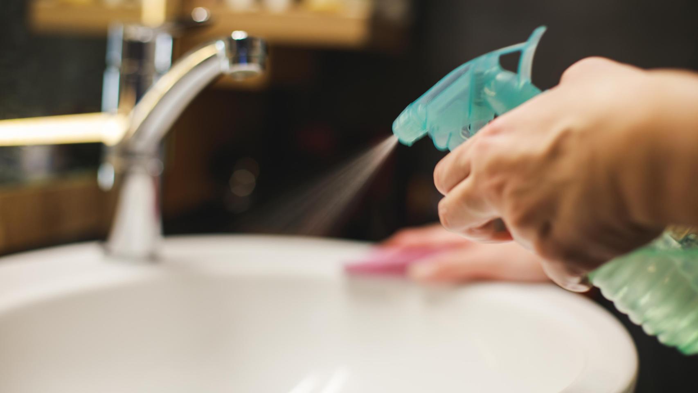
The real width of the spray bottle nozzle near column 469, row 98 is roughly 3.5 cm.
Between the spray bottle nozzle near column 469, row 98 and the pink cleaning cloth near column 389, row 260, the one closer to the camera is the spray bottle nozzle.
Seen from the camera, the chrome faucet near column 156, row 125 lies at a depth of 67.1 cm.
